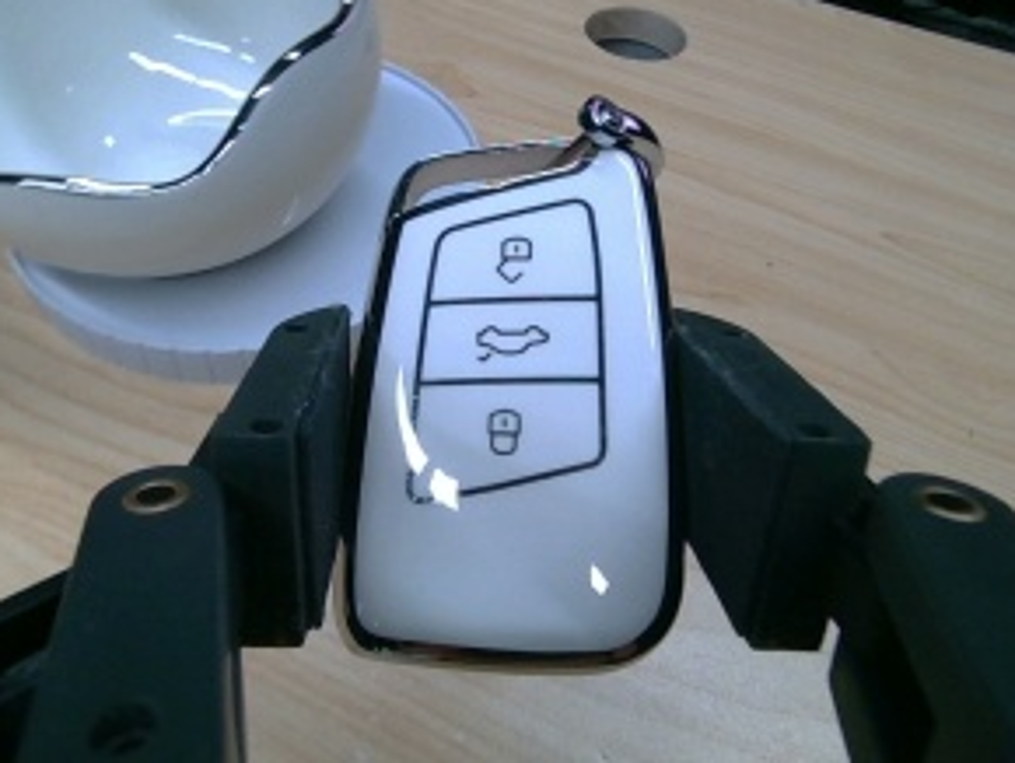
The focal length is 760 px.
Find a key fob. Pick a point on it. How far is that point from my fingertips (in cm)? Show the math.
Where the fingertips would meet: at (503, 387), depth: about 11.2 cm
Key fob: at (533, 344), depth: about 10.1 cm
Forward = object depth - fingertip depth = 10.1 - 11.2 = -1.1 cm
Right of the fingertips: about 0.3 cm
Down from the fingertips: about -0.6 cm
Straight-line distance = sqrt(forward^2 + right^2 + down^2) = sqrt((-1.1)^2 + 0.3^2 + (-0.6)^2) = 1.3 cm
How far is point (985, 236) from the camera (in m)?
0.291
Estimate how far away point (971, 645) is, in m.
0.053
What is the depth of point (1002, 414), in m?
0.237
